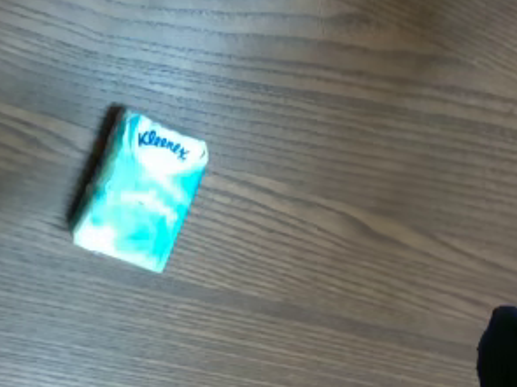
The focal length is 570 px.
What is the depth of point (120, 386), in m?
0.34
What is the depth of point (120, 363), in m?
0.33
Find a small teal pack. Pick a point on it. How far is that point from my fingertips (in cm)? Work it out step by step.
Where the fingertips would meet: at (200, 329), depth ≈ 9.5 cm
Small teal pack: at (132, 214), depth ≈ 29.6 cm
Ahead = object depth - fingertip depth = 29.6 - 9.5 = 20.1 cm
Right of the fingertips ≈ -3.7 cm
Down from the fingertips ≈ 1.1 cm
Straight-line distance = √(ahead² + right² + down²) = √(20.1² + (-3.7)² + 1.1²) = 20.5 cm
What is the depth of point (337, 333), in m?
0.38
